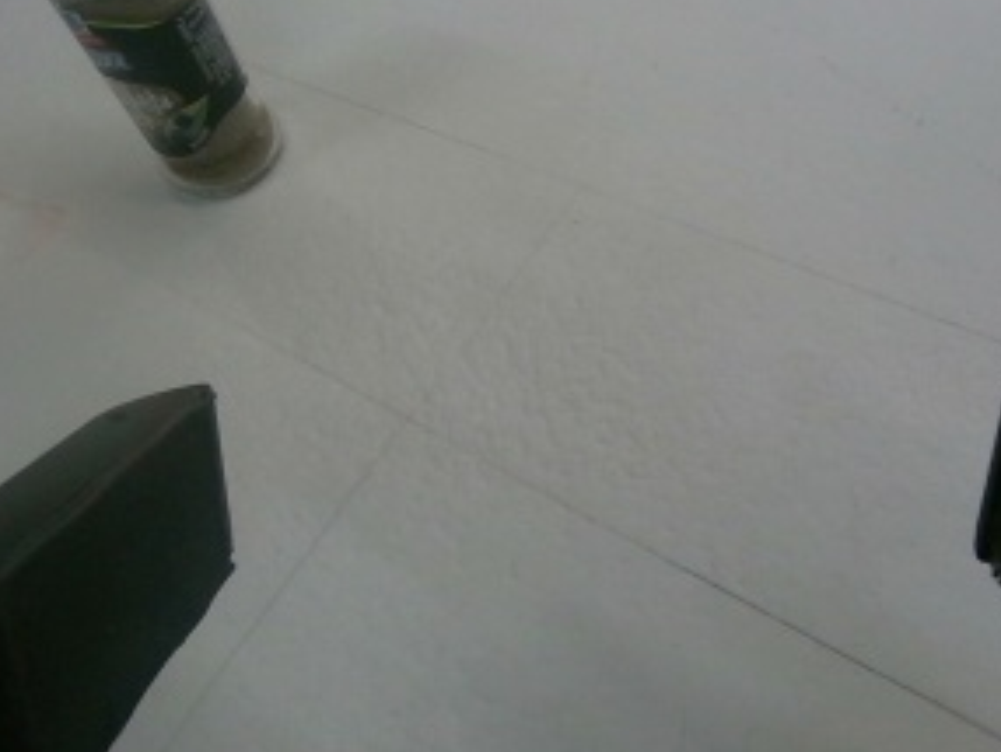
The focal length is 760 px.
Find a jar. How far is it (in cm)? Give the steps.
Location: (159, 78)
Opposite edges: (110, 83), (210, 7)
Size in pixels = sqrt((210 - 110)^2 + (83 - 7)^2) = 126 px
Actual size ≈ 3.5 cm
Distance = focal length * actual size / size in pixels = 760 * 3.5 / 126 = 21.1 cm
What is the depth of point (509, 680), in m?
0.164
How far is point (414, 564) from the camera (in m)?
0.180
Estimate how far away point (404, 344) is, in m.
0.212
